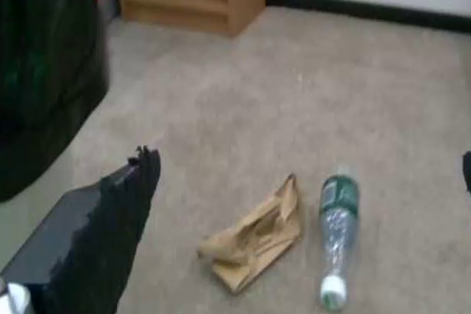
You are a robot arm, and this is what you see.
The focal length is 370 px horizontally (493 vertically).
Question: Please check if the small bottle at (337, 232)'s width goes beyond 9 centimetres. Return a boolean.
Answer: false

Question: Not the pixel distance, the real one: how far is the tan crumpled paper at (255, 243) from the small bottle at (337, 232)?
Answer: 11.1 centimetres

